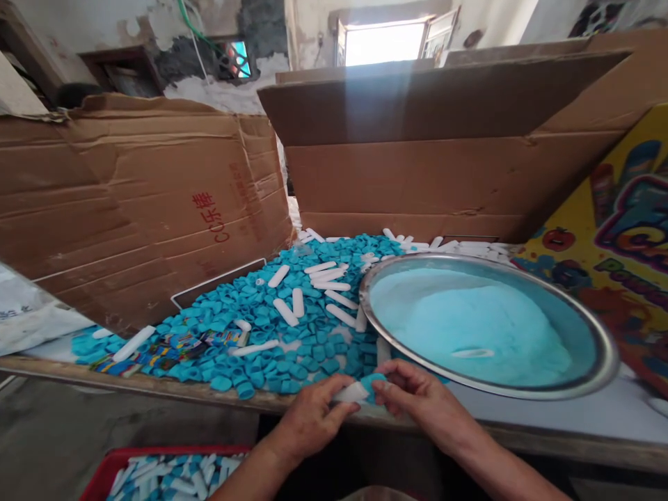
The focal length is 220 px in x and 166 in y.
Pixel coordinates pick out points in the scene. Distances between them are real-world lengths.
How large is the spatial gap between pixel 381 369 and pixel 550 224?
0.598 meters

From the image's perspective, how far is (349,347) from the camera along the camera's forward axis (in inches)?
16.84

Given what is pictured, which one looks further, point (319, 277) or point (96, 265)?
point (319, 277)

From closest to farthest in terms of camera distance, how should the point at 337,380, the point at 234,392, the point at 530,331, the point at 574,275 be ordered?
1. the point at 337,380
2. the point at 234,392
3. the point at 530,331
4. the point at 574,275

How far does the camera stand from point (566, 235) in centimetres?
54.0

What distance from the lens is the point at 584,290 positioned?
506mm

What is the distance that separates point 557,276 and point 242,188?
0.754 metres

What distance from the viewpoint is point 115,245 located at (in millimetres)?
312

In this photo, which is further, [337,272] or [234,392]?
[337,272]

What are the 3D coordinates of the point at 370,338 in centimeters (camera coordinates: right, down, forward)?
(6.8, 23.0, 44.0)

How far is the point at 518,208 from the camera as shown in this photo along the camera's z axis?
0.644 metres

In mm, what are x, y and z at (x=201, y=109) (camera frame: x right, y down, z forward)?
(-211, -298, 327)

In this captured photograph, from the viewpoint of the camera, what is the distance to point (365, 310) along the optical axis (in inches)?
15.96

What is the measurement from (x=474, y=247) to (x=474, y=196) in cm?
22.6

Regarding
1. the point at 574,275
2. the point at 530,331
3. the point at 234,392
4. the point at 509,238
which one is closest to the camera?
the point at 234,392

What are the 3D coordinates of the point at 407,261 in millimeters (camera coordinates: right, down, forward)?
(182, 39, 580)

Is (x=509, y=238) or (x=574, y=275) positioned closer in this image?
(x=574, y=275)

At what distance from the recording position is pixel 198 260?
42.7 centimetres

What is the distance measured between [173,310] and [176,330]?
0.204ft

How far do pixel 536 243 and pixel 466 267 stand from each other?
20.9cm

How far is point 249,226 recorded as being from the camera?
0.492m

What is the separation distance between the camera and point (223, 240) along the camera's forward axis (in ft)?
1.470

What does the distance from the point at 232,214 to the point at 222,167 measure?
117 mm
